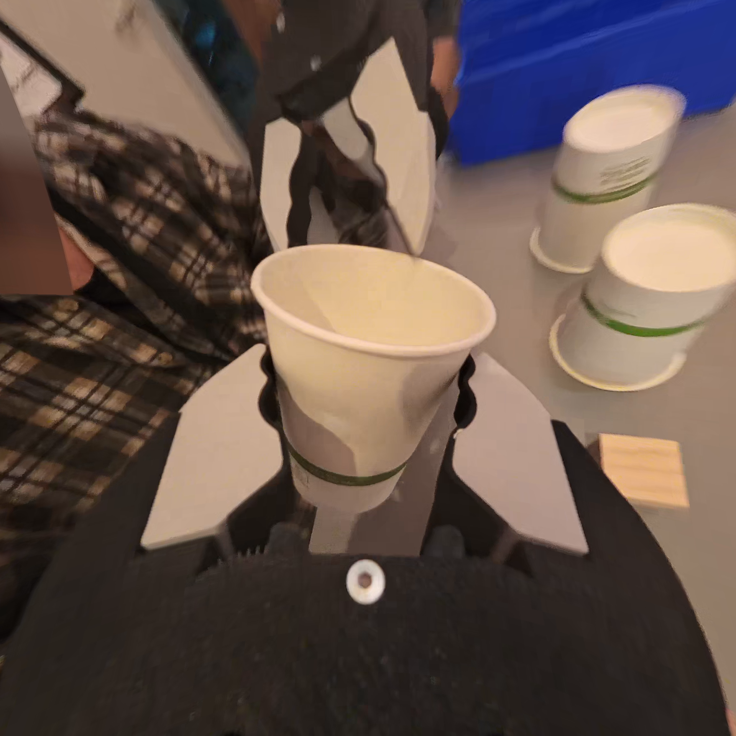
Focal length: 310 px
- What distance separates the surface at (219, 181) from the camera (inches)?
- 15.1 inches.
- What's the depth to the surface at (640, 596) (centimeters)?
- 5.2 centimeters.
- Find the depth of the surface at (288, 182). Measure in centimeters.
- 16.2 centimeters.
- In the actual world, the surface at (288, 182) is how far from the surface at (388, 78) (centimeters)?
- 6.4 centimeters.
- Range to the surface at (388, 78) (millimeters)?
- 136 millimeters.
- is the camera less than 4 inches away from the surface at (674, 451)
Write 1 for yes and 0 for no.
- 0
